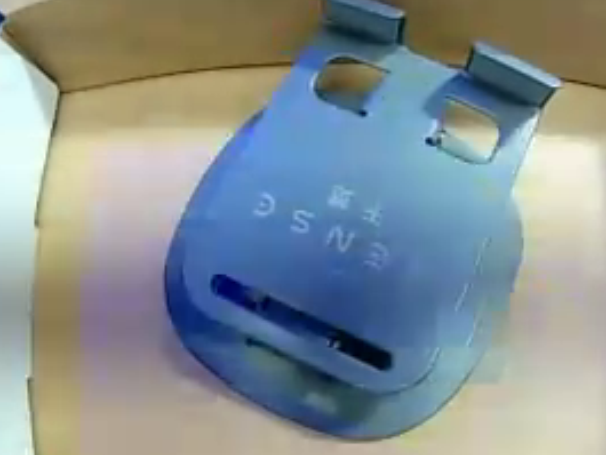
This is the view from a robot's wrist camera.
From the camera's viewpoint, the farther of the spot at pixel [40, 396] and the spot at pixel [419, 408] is the spot at pixel [40, 396].
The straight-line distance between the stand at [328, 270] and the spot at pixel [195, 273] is 2.7cm.
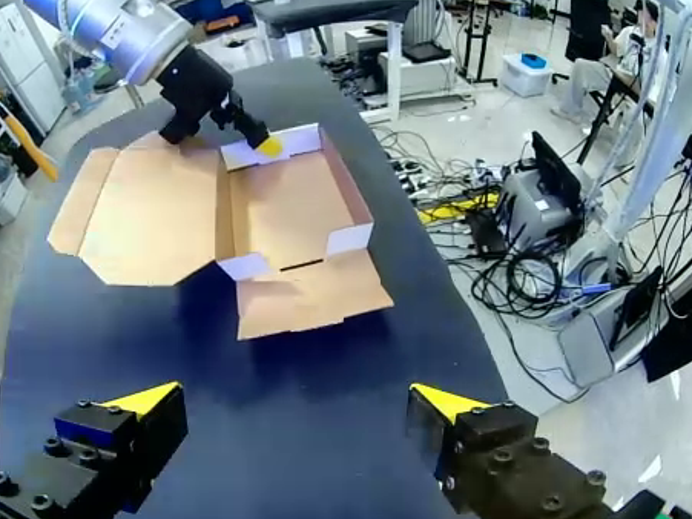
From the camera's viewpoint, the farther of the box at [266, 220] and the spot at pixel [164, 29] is the box at [266, 220].
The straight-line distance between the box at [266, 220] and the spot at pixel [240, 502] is 30.6cm.
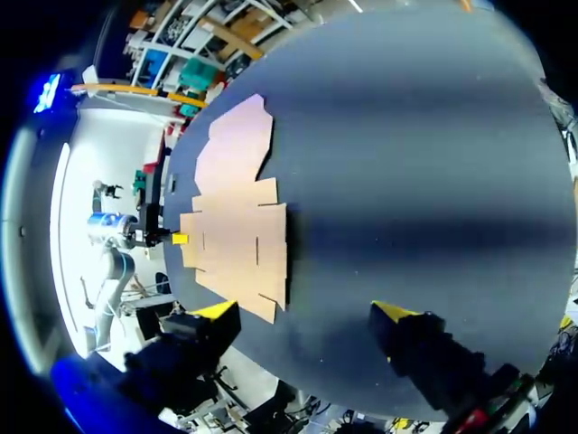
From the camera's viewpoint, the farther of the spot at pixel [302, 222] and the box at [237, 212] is the box at [237, 212].
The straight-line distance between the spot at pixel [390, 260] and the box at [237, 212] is 25.3cm.
